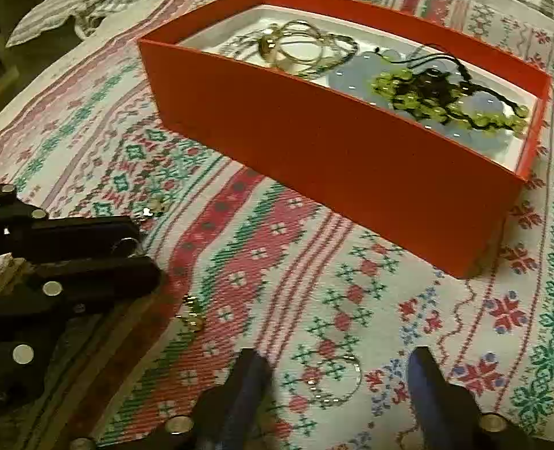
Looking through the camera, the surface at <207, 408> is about 3 inches away.
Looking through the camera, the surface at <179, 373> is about 5 inches away.
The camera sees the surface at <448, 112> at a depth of 4 inches.
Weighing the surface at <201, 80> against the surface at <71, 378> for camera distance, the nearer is the surface at <71, 378>.
